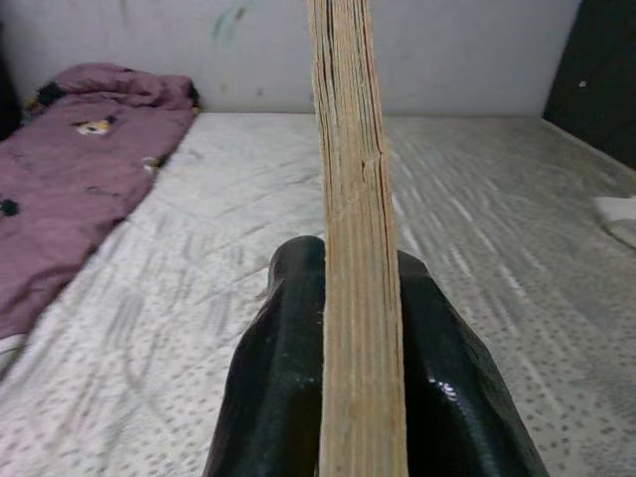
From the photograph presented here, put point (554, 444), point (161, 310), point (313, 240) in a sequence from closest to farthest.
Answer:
point (313, 240) < point (554, 444) < point (161, 310)

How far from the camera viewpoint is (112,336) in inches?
22.39

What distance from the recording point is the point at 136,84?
1.290m

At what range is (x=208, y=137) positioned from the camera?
1.207 m

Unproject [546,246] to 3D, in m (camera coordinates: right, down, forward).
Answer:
(0.450, 0.021, 0.792)

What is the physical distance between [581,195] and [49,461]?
3.746 feet

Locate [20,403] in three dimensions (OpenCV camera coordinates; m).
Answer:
(-0.354, 0.199, 0.479)

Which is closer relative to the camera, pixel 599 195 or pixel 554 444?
pixel 554 444

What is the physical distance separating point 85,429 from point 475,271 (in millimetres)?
619

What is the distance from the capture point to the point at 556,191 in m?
1.003

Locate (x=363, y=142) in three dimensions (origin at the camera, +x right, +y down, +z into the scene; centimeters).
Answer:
(0.8, -1.7, 7.5)

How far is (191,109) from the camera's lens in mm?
1323

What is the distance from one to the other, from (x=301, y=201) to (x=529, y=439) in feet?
2.795

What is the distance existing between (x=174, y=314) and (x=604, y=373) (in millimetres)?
610

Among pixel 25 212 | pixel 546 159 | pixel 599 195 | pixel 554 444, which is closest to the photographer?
pixel 554 444

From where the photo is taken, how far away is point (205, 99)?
141.2cm

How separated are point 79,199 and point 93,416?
518 mm

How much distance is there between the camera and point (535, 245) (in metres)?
0.793

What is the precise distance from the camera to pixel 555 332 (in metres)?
0.599

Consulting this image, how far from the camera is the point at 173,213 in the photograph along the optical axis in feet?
2.781

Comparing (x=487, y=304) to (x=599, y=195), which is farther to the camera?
(x=599, y=195)

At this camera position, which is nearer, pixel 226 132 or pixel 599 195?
pixel 599 195
